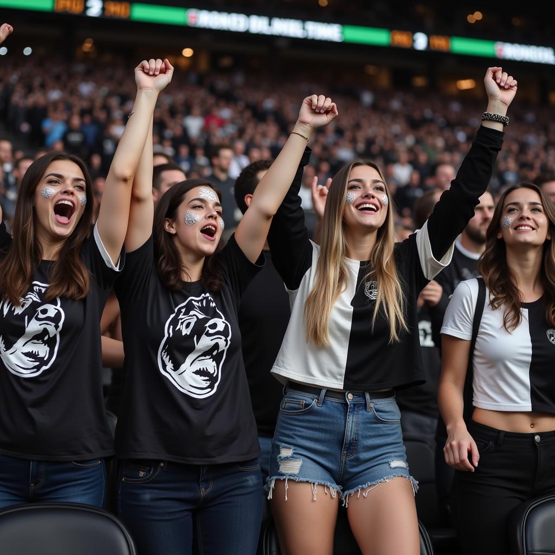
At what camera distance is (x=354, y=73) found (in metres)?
26.8

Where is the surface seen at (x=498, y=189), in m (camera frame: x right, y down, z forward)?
(4.30, -1.71, 14.45)

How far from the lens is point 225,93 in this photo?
18812 mm

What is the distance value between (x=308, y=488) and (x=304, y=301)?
0.65m

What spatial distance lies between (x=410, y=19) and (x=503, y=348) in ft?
75.3

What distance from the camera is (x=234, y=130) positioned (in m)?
15.2

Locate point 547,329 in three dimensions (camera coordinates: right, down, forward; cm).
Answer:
(101, 19, 278)

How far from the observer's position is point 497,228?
3.00 metres

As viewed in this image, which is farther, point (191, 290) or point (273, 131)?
point (273, 131)

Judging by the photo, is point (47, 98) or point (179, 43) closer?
point (47, 98)

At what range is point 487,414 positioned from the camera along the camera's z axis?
273 centimetres

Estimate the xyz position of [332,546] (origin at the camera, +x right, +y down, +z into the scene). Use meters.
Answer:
(0.18, 0.89, 2.46)

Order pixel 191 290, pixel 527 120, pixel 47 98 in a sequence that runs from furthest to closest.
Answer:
pixel 527 120 > pixel 47 98 > pixel 191 290

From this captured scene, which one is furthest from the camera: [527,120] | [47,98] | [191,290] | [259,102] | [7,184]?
[527,120]

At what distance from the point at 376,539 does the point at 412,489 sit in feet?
0.77

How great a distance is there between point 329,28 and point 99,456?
19911 mm

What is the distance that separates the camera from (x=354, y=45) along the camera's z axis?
859 inches

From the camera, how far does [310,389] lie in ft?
8.46

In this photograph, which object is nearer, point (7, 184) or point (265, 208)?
point (265, 208)

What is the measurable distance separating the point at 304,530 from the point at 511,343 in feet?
3.33

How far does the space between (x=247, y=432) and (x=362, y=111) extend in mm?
18503

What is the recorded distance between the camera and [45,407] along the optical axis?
2.31m

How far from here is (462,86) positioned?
28297 mm
